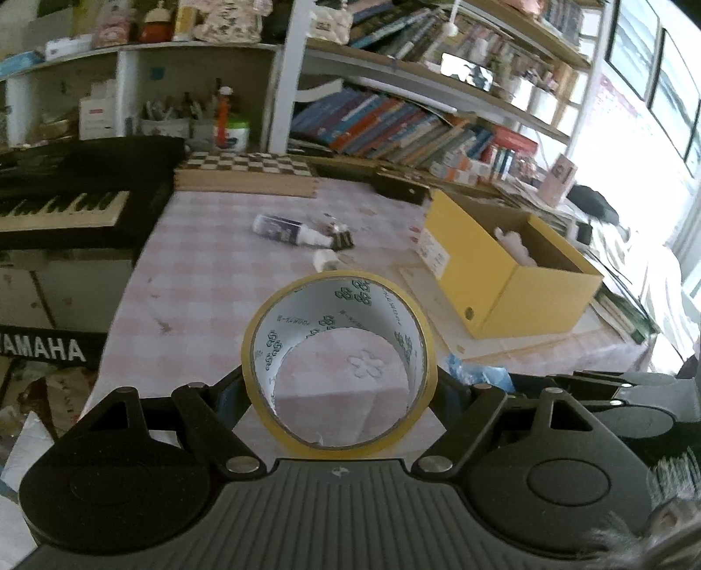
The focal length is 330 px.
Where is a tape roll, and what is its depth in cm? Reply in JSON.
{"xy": [329, 299], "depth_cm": 15.7}
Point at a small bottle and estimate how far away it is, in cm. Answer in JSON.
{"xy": [276, 228], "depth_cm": 46.5}
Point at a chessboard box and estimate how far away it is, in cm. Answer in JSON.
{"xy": [261, 172], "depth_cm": 58.3}
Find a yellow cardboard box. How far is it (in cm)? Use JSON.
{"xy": [500, 297], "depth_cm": 35.4}
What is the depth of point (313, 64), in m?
0.772
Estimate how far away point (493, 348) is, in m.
0.390
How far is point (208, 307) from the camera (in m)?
0.344
